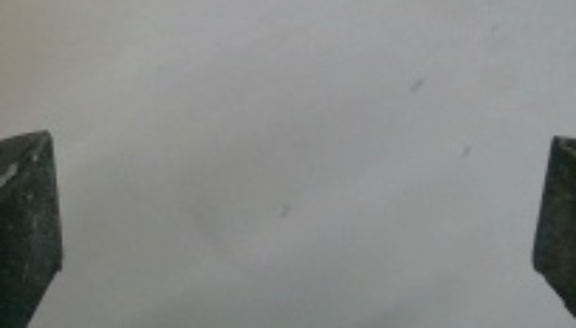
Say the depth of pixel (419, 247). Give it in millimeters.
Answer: roughly 146 millimeters
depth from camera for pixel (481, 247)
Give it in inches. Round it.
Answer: roughly 6 inches
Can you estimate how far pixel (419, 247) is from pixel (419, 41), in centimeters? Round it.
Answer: roughly 6 centimeters
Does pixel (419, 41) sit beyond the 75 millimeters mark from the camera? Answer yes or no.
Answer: yes
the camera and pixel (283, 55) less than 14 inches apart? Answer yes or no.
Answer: yes
